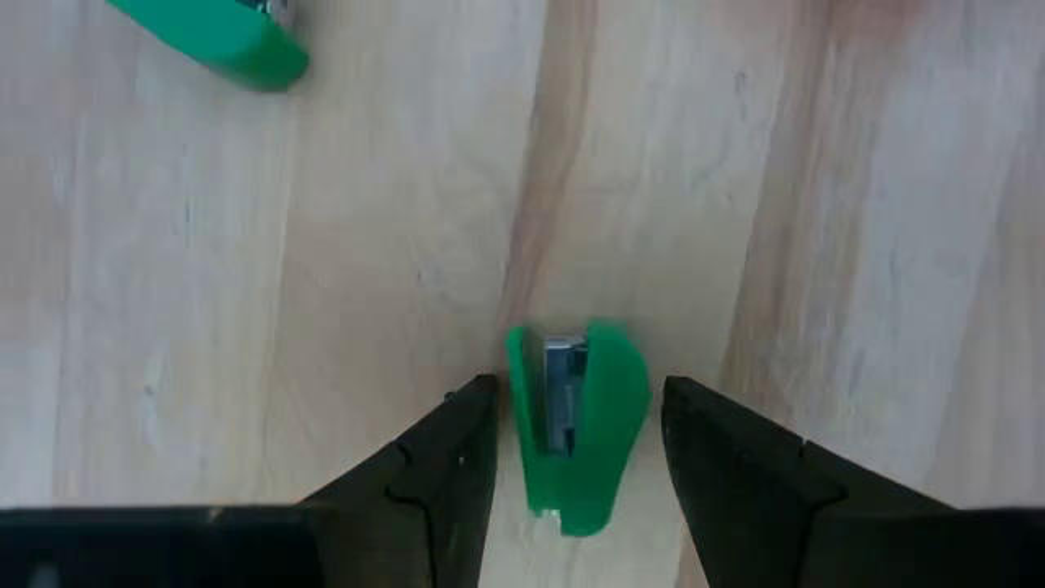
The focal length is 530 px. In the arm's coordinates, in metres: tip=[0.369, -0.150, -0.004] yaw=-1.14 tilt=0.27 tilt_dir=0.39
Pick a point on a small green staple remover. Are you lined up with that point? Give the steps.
Small green staple remover: at (572, 428)
Going straight down, the gripper lands at: (575, 392)
Offset right in the image ≈ -0.002 m
Offset up in the image ≈ -0.004 m
Image right, in the arm's axes = (cos(yaw), sin(yaw)) = (cos(-1.14), sin(-1.14)) = (0.418, -0.909)
Image up, in the arm's axes = (-sin(yaw), cos(yaw)) = (0.909, 0.418)
Move = offset right × image right + offset up × image up = -0.002 × (0.418, -0.909) + (-0.004) × (0.909, 0.418) = (-0.004, 0.000) m
Target = tip + move = (0.369, -0.150) + (-0.004, 0.000) = (0.365, -0.150) m
Length of the move = √((-0.004)² + 0.000²) = 0.004 m
Lined up (within 0.02 m)? 0.004 < 0.02, so yes
